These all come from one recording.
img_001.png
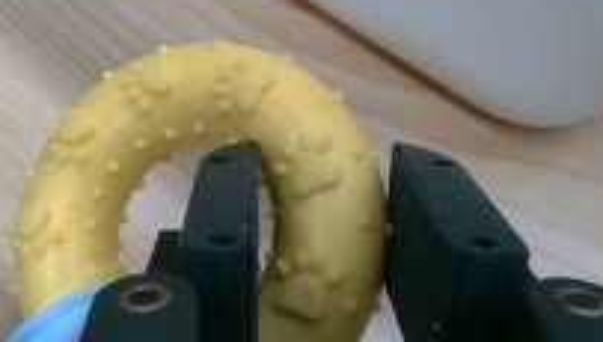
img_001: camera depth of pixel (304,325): 95 mm.
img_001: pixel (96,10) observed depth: 219 mm.
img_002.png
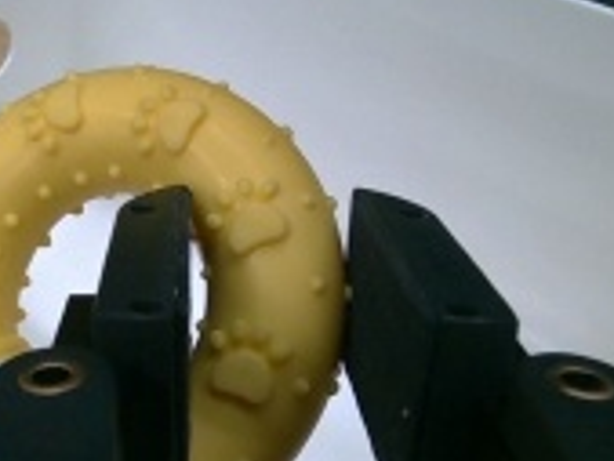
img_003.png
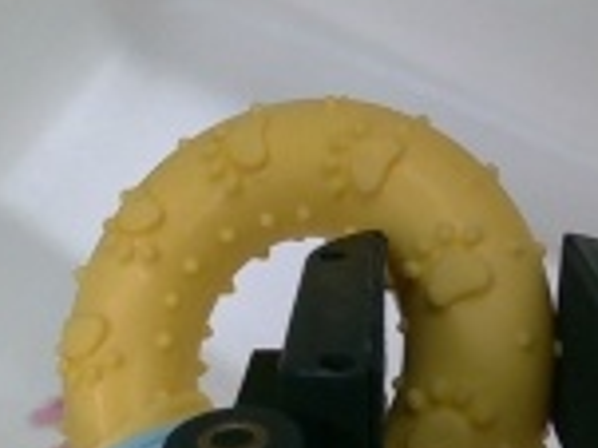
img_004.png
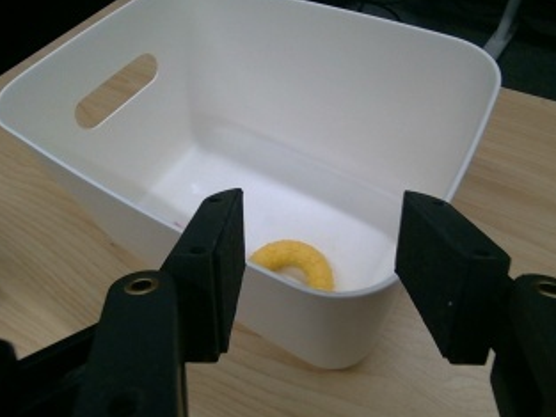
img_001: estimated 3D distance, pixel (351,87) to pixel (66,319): 142 mm.
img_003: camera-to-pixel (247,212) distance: 113 mm.
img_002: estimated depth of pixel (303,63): 290 mm.
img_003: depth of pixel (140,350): 106 mm.
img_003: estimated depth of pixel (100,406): 103 mm.
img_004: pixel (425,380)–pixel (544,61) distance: 1542 mm.
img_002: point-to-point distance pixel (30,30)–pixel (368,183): 146 mm.
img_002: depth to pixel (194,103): 108 mm.
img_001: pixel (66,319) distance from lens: 92 mm.
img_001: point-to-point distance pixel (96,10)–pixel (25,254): 137 mm.
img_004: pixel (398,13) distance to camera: 1631 mm.
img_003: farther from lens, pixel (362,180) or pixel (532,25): Pixel (532,25).
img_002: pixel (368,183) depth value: 318 mm.
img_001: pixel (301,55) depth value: 218 mm.
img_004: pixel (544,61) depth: 1351 mm.
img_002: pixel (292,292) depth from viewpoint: 97 mm.
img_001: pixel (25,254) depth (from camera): 103 mm.
